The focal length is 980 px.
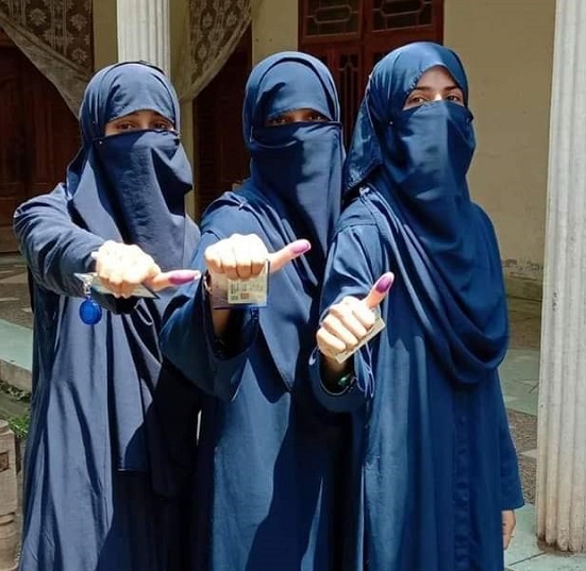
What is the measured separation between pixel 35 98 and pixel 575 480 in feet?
26.7

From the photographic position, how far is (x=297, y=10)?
26.9ft

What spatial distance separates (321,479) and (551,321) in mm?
1452

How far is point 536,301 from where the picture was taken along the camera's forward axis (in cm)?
659

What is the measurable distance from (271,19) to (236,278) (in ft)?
24.5

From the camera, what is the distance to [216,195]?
943 cm

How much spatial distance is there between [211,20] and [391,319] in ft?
25.5

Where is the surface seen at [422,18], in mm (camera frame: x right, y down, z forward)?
(944, -1941, 7119)

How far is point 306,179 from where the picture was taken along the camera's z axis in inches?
65.4

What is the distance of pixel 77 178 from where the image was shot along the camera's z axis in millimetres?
1904

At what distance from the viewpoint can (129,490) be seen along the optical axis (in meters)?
1.77

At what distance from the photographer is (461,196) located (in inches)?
68.3

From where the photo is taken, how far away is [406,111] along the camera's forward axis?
5.55 feet

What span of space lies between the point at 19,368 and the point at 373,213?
4.18 metres

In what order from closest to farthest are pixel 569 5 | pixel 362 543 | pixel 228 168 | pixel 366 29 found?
pixel 362 543
pixel 569 5
pixel 366 29
pixel 228 168

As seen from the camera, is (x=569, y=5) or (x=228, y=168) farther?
(x=228, y=168)

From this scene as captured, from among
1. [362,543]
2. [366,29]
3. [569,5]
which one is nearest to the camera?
[362,543]

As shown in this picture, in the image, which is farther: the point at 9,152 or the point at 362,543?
the point at 9,152

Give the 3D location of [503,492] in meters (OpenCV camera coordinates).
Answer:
(0.40, 0.39, 1.82)

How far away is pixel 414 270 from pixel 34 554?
2.88 ft

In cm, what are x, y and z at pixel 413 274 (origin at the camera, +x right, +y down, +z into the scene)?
(20, -2, 165)

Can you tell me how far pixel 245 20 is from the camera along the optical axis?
866 cm

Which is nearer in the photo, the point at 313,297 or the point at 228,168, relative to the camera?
the point at 313,297
